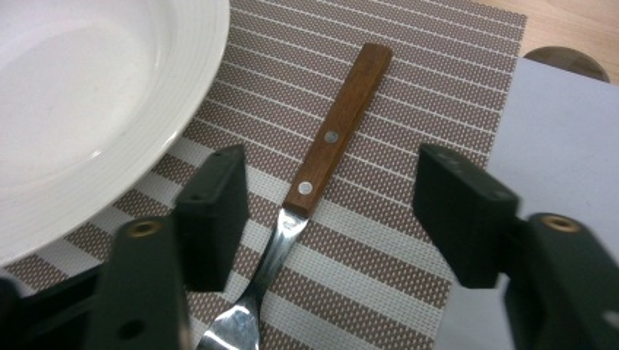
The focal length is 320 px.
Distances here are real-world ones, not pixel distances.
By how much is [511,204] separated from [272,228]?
95 mm

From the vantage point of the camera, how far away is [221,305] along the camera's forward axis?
129 mm

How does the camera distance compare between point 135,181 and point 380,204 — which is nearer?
point 135,181

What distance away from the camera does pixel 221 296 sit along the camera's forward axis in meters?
0.131

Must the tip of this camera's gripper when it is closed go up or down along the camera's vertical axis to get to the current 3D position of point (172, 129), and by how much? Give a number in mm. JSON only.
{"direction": "up", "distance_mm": 24}

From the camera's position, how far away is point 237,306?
12.6cm

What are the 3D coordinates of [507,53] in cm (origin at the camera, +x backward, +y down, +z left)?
(-17.1, -6.6, -10.8)

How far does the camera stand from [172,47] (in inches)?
5.99

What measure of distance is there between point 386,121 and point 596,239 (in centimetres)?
10.4

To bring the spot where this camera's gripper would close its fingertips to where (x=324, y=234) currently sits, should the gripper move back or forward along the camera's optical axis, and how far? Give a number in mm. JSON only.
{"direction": "forward", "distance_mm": 26}

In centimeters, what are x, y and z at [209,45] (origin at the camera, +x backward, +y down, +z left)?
(-13.9, -5.7, 4.4)

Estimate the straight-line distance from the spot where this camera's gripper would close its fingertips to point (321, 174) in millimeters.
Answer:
27

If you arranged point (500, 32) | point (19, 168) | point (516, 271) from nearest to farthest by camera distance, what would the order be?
point (516, 271) → point (19, 168) → point (500, 32)

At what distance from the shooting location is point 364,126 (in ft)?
0.519

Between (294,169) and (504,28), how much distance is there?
14.6 centimetres

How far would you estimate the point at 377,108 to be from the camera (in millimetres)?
162

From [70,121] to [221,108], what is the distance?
0.263ft

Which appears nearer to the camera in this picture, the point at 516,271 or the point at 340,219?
the point at 516,271

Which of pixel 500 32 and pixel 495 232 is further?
pixel 500 32

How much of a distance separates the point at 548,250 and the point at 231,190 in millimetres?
72

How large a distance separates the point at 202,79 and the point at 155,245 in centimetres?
8.6

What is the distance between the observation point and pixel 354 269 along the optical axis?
0.131 m

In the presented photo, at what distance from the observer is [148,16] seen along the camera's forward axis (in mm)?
175

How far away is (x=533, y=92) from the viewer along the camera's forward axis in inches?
6.30

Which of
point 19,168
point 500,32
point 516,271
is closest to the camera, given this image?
point 516,271

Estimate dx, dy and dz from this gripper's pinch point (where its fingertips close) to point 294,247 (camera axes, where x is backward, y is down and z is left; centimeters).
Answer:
(-2.4, 2.5, 1.5)

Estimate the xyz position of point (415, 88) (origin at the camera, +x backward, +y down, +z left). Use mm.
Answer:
(-165, -45, -56)
